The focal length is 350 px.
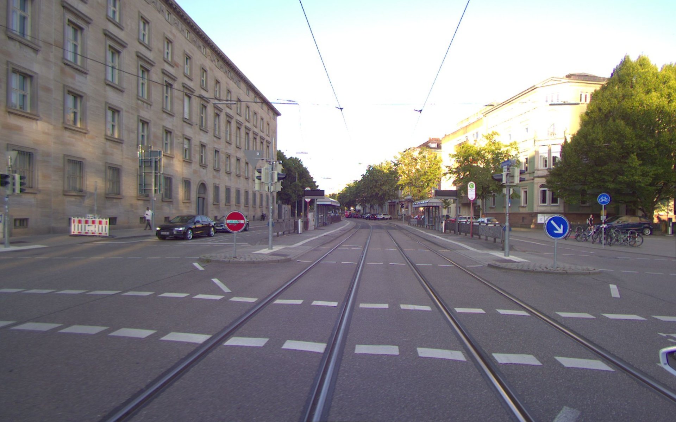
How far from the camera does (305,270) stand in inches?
358

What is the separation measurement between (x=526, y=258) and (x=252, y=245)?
415 inches

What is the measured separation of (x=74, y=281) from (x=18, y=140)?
17.7 metres

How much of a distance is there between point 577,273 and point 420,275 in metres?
4.02

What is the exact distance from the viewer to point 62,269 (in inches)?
353

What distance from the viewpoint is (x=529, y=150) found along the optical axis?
4142 cm

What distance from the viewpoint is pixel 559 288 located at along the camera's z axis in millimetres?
7071

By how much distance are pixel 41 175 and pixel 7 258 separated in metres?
11.6

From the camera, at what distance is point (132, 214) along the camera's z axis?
28.1 metres

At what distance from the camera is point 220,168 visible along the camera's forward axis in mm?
43936

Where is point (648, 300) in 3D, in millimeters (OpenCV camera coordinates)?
(5493, 1488, 6181)

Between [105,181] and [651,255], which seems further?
[105,181]

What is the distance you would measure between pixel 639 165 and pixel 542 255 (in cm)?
2410

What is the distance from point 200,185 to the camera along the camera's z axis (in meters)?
39.4

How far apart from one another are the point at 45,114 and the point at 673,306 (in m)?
28.3

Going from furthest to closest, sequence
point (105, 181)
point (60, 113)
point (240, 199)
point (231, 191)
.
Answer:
point (240, 199) → point (231, 191) → point (105, 181) → point (60, 113)

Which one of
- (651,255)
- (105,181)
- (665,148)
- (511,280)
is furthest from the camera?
(665,148)

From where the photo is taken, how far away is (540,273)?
9214mm

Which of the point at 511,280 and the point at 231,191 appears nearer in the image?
the point at 511,280

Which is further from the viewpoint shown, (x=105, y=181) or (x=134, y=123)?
(x=134, y=123)

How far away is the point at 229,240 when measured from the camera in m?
18.4

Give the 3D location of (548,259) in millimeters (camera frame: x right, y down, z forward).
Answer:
(6912, 1466, 11506)

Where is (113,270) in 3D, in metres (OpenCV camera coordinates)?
(-5.64, 1.38, 8.63)
